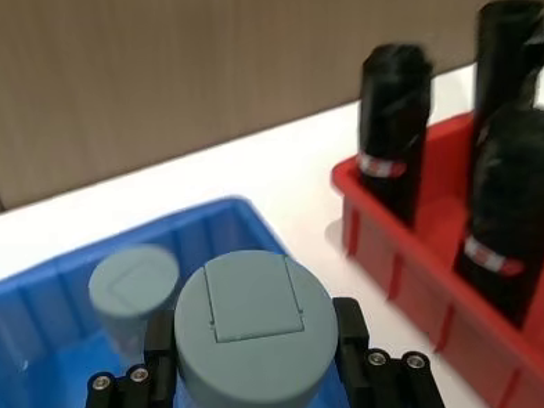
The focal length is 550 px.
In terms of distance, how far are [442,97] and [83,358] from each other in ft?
1.430

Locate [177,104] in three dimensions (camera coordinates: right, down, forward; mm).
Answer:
(-85, -90, 480)

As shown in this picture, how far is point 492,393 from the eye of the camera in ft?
1.036

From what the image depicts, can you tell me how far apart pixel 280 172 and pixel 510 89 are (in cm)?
20.5

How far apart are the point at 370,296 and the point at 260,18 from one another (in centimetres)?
25.2

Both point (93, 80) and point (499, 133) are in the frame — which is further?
point (93, 80)

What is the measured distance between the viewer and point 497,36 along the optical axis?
1.128 ft

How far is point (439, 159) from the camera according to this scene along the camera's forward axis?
419mm

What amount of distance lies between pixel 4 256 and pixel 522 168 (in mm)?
369

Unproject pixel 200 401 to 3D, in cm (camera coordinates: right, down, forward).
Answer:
(-2.2, 5.9, 16.9)

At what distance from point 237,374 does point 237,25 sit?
36.2cm

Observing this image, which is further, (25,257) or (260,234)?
(25,257)

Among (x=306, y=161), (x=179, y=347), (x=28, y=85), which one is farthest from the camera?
(x=306, y=161)

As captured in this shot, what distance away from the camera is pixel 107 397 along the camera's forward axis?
15.5cm

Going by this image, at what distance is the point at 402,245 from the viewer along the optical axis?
1.087ft

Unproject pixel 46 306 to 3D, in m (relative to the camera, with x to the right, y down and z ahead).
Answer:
(-0.134, 0.061, 0.323)

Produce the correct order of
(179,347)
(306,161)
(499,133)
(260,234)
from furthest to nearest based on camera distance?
(306,161) > (260,234) > (499,133) > (179,347)

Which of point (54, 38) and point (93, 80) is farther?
point (93, 80)

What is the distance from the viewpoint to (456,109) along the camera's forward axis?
0.563 meters

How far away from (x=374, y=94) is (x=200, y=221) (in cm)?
13.3

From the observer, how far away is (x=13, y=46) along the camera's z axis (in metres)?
0.381

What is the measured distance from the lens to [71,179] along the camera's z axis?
0.472m

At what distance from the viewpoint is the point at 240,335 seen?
168 mm
